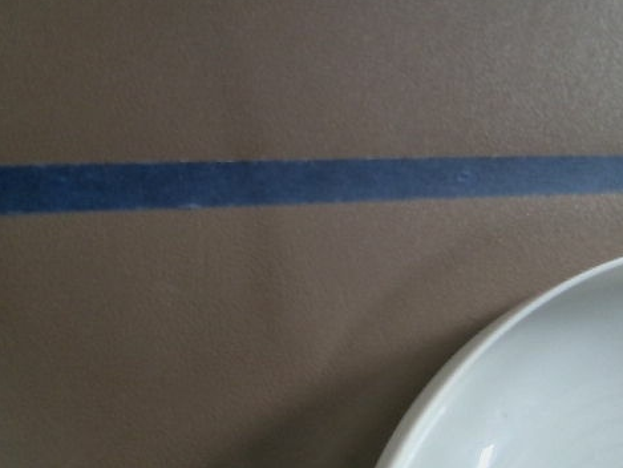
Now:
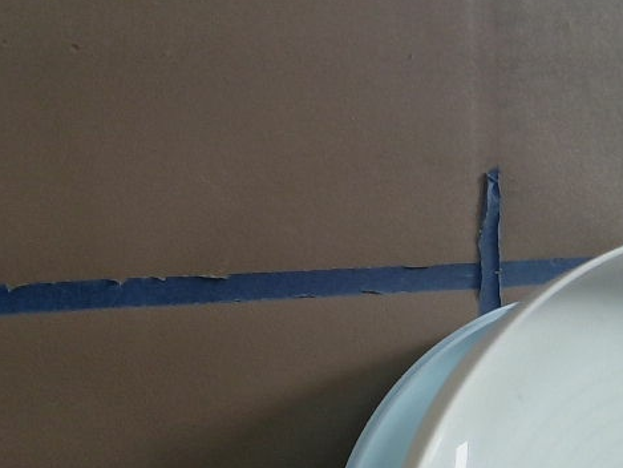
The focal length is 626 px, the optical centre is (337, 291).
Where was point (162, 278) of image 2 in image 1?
out of view
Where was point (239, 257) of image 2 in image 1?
out of view
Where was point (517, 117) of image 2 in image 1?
out of view
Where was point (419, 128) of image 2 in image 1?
out of view
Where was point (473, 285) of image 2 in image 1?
out of view
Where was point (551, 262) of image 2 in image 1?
out of view
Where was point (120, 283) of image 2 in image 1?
out of view
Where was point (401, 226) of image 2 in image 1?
out of view
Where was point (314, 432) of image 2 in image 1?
out of view
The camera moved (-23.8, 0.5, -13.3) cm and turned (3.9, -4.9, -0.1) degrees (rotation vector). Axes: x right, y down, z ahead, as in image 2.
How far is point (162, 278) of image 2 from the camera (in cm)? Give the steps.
In image 1: out of view, so can't triangulate
Estimated depth ≈ 20.8 cm
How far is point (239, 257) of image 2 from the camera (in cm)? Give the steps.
In image 1: out of view, so can't triangulate
Estimated depth ≈ 21.3 cm
